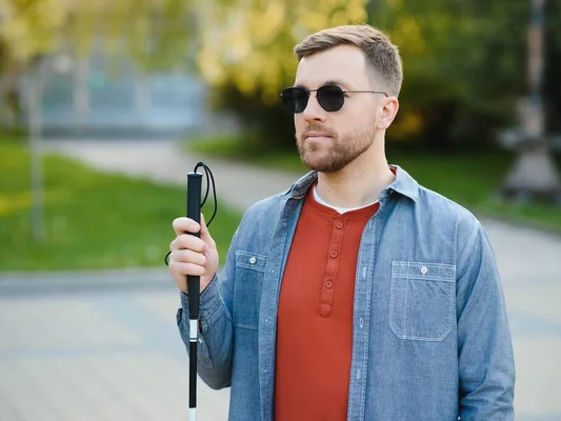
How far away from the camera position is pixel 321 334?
2.74 metres

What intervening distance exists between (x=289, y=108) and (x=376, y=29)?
1.13 feet

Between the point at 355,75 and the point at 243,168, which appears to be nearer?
the point at 355,75

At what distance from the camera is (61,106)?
160 feet

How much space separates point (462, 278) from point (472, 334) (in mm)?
154

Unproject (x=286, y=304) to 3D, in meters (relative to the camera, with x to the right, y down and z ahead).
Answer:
(0.02, 0.27, 2.80)

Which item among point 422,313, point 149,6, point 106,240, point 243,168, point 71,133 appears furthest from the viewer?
point 71,133

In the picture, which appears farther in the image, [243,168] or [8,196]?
[243,168]

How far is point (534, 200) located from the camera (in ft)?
58.9

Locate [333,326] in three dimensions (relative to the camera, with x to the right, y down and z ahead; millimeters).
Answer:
(145, 320, 2739)

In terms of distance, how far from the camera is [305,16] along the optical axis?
15.3 meters

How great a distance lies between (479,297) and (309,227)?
0.52 meters

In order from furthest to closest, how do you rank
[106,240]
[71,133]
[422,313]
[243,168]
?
[71,133], [243,168], [106,240], [422,313]

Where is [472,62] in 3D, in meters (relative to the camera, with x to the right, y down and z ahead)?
(4.01, -3.09, 20.82)

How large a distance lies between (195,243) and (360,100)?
620mm

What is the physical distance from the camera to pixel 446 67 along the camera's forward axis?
22.2m

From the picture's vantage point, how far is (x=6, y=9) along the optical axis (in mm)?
18927

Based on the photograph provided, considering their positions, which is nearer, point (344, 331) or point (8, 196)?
point (344, 331)

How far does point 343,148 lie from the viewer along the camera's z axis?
2.80 m

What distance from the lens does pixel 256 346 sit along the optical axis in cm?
295

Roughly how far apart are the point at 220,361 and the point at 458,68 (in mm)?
19367

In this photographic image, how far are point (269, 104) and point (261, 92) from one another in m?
0.49

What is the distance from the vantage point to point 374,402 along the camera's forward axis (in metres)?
2.69
